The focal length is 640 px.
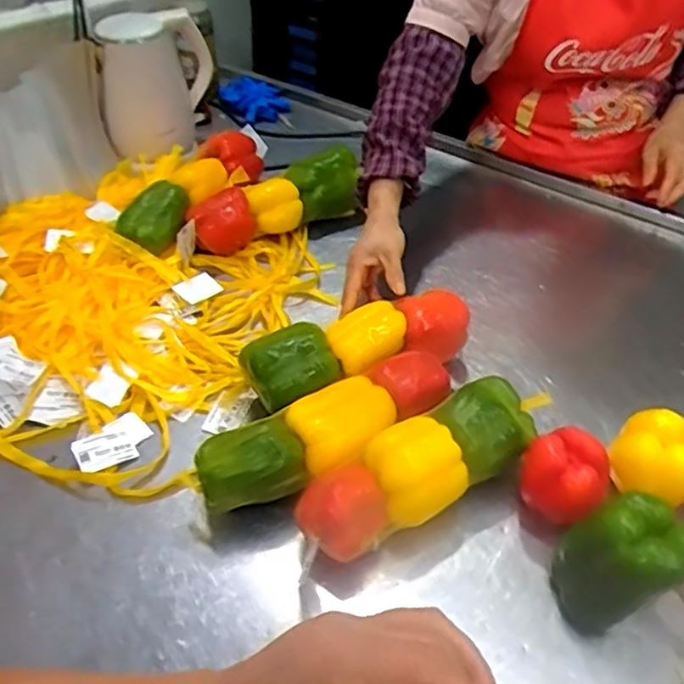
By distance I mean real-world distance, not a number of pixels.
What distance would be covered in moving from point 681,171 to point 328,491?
70.3 cm

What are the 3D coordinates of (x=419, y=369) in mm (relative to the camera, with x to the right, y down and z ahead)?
(86, 30, 710)

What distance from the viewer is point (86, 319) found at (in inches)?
30.71

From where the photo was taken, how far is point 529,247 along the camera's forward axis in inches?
40.63

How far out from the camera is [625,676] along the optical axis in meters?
0.546

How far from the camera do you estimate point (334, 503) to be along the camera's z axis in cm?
58.6

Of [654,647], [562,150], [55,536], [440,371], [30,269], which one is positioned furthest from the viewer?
[562,150]

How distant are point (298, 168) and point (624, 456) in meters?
0.614

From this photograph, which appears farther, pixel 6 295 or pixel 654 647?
pixel 6 295

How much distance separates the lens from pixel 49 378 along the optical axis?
740 mm

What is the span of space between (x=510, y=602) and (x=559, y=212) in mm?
697

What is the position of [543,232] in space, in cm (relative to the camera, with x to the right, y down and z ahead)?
(34.3, -18.7, 109.4)

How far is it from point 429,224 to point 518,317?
0.265 m

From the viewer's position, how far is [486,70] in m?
0.997

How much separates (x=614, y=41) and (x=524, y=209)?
11.12 inches

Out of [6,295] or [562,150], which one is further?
[562,150]

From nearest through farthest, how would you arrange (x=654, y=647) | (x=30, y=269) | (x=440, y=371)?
(x=654, y=647) → (x=440, y=371) → (x=30, y=269)

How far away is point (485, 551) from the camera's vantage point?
2.036 feet

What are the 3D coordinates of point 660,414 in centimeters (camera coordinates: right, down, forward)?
(31.1, 7.1, 62.9)

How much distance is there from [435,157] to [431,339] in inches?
19.35

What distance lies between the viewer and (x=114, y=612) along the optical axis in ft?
1.949

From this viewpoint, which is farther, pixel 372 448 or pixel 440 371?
pixel 440 371

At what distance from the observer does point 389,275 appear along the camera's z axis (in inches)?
29.46
